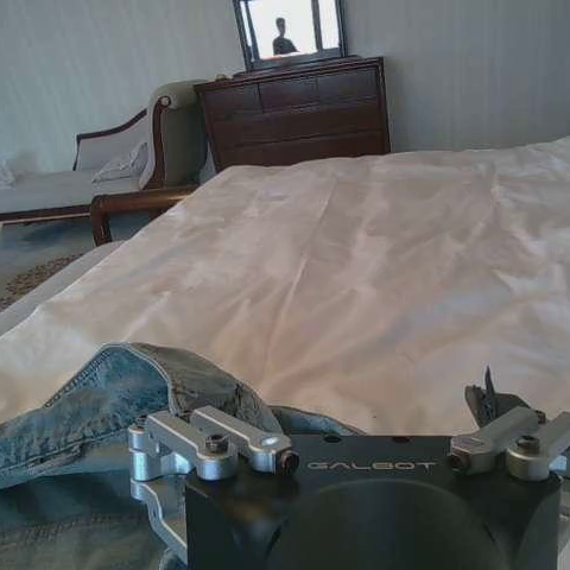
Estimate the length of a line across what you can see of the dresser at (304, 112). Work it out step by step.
Actual span ≈ 113.1 cm
Endpoints: (206, 124), (385, 103)
Span in pixels = √((385 - 206)² + (124 - 103)²) = 180 px
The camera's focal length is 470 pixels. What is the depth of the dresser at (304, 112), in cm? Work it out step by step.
Depth = focal length × actual span / span in pixels = 470 × 113.1 / 180 = 295.3 cm
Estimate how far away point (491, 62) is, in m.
3.058
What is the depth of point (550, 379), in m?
0.475
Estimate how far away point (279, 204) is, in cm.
112.0
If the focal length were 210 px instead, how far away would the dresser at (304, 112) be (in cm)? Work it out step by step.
Depth = focal length × actual span / span in pixels = 210 × 113.1 / 180 = 131.9 cm
